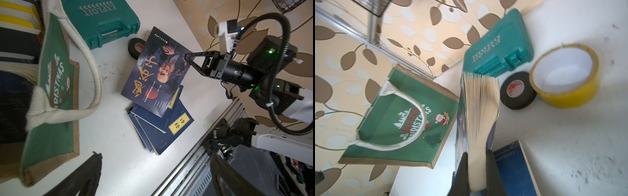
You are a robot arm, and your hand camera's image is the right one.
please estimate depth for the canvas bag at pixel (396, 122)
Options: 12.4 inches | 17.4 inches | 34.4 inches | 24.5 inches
12.4 inches
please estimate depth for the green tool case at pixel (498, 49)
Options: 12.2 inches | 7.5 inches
12.2 inches
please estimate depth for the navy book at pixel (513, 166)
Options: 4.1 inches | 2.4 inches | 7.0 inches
7.0 inches
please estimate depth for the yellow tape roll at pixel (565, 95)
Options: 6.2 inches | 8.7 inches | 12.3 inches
6.2 inches
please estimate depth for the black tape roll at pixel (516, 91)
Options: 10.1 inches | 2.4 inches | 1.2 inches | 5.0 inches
10.1 inches
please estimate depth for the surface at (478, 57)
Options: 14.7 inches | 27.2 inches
14.7 inches
